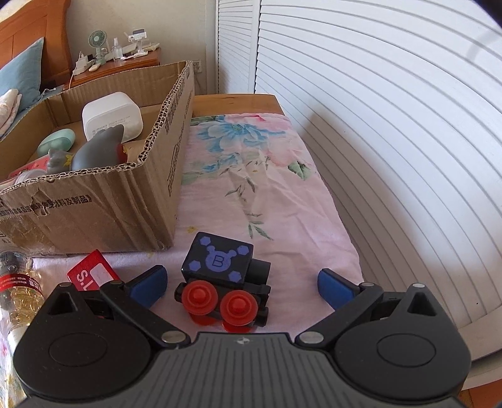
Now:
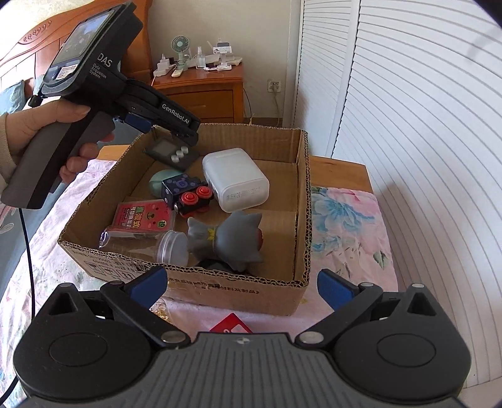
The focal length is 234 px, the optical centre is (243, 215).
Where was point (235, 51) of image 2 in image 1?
[151, 37]
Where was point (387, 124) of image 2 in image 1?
[298, 57]
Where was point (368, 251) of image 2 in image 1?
[280, 163]
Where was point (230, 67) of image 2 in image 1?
[146, 52]
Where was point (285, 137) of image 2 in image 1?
[170, 73]
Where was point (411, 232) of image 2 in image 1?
[345, 157]
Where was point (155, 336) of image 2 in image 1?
on the gripper
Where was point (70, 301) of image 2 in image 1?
on the gripper
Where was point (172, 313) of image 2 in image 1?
[42, 272]
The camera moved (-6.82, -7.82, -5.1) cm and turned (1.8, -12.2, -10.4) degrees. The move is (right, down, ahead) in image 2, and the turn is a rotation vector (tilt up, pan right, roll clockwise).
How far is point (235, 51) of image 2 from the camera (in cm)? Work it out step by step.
In image 1: (151, 37)
Lens distortion: too large to triangulate
Depth ≈ 114.0 cm
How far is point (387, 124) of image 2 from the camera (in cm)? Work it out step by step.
In image 1: (298, 57)
Lens distortion: too large to triangulate
Depth ≈ 40.5 cm
